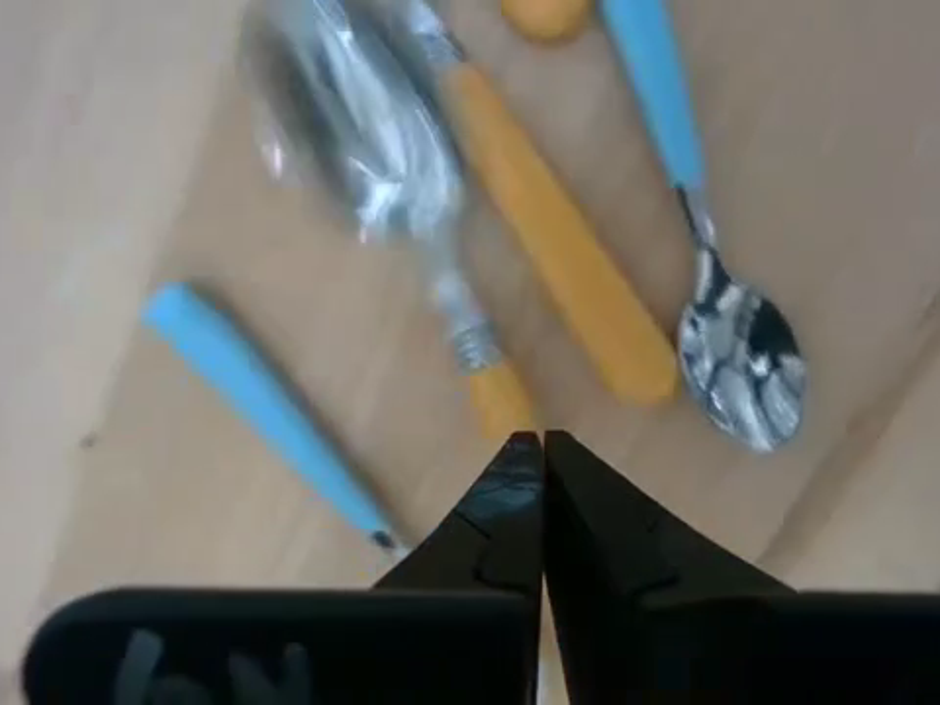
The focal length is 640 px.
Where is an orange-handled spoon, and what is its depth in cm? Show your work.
Pixel: (559, 234)
Edges: (509, 221), (561, 185)
Size in the image = sqrt((561 - 509)**2 + (221 - 185)**2) = 63 px
Actual size ~ 1.5 cm
Depth = focal length * actual size / size in the image = 640 * 1.5 / 63 = 15.2 cm
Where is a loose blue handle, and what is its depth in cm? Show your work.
Pixel: (267, 400)
Edges: (156, 291), (389, 521)
Size in the image = sqrt((389 - 156)**2 + (521 - 291)**2) = 327 px
Actual size ~ 9.0 cm
Depth = focal length * actual size / size in the image = 640 * 9.0 / 327 = 17.6 cm
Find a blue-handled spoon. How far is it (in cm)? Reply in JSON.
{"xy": [717, 294], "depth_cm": 16.1}
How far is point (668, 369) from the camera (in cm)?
16.4
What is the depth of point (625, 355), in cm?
16.3
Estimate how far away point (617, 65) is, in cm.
15.2
